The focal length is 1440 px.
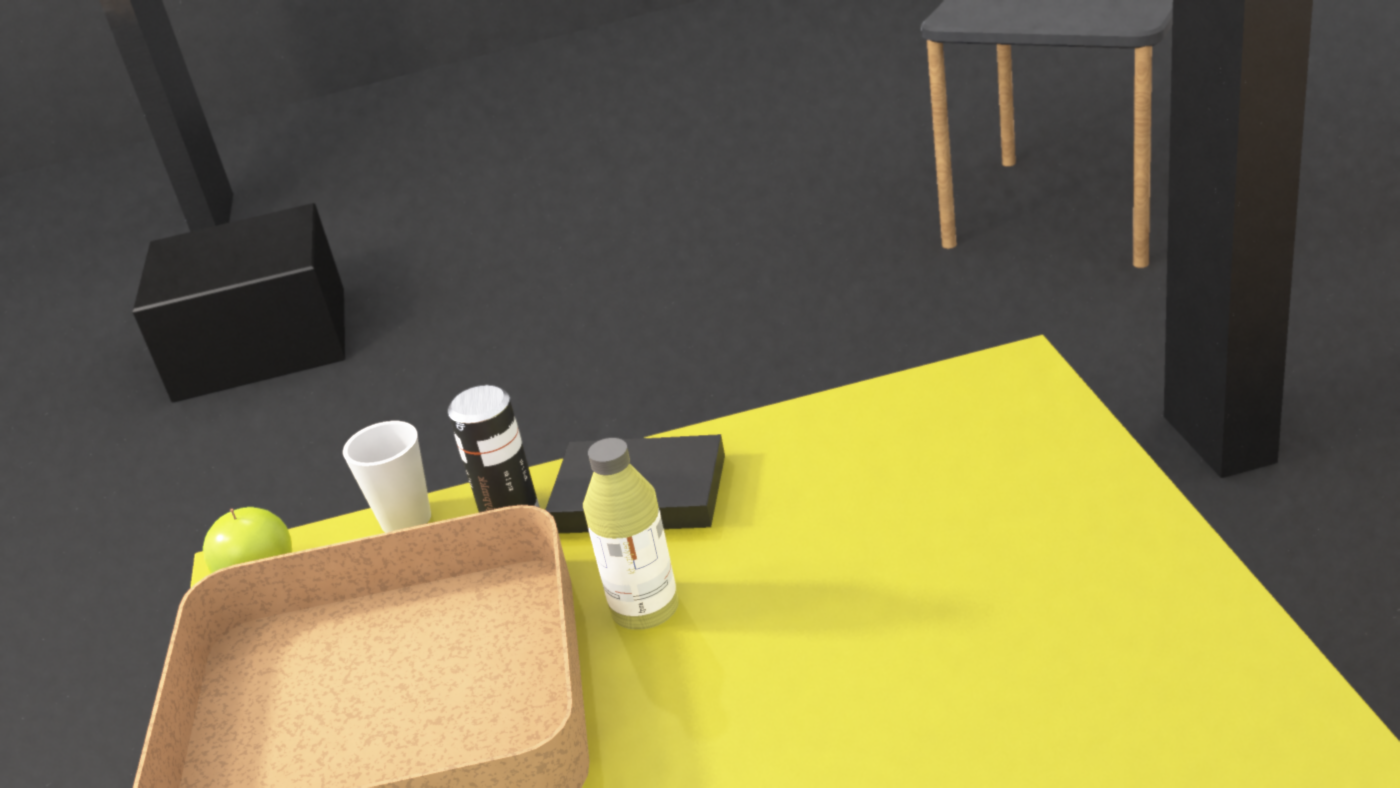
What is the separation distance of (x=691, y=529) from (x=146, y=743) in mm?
463

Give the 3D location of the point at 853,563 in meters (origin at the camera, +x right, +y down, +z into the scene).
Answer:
(0.125, 0.138, 1.174)

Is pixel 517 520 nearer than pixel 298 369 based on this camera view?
Yes

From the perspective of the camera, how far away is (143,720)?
6.850 feet

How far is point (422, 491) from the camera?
50.99 inches

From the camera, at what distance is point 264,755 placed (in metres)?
1.09

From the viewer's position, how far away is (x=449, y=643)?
1165 mm

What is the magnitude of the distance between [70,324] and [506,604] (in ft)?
7.90

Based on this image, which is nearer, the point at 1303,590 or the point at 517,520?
the point at 517,520

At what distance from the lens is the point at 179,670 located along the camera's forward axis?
44.42 inches

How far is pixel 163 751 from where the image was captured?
1062mm

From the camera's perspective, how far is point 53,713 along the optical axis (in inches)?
83.94

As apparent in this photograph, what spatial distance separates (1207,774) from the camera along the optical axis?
943 mm

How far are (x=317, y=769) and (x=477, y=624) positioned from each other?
175 mm

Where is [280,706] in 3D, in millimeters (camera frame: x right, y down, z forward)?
(-331, 247, 1135)

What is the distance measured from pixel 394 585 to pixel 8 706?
4.100 ft

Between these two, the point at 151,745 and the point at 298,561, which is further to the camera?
the point at 298,561

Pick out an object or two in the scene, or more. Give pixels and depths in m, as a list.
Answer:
- can (492, 449): 1.217 m
